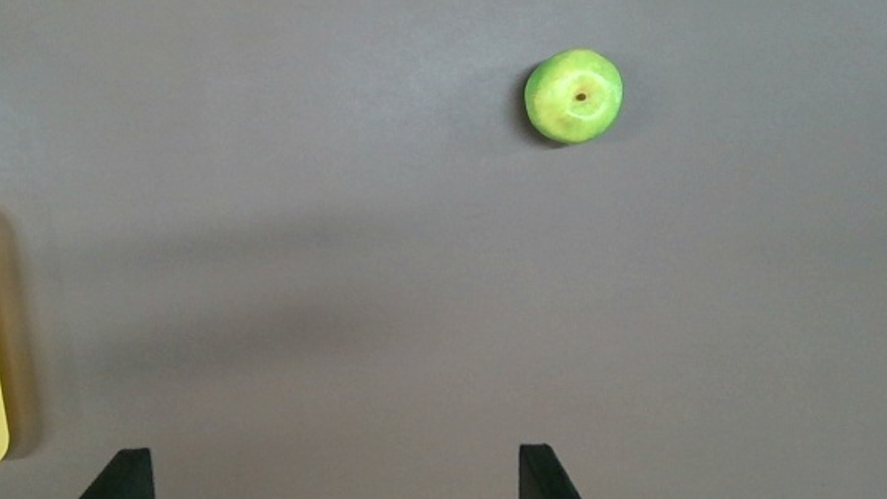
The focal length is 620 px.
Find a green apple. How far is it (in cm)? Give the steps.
Location: (575, 92)
Opposite edges: (527, 112), (622, 80)
Size in the image = √((622 - 527)² + (112 - 80)²) = 100 px
Real size ≈ 8.2 cm
Distance from the camera = focal length × real size / size in the image = 620 × 8.2 / 100 = 50.8 cm
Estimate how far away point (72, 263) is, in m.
0.60
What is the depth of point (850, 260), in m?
0.61
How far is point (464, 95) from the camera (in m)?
0.59
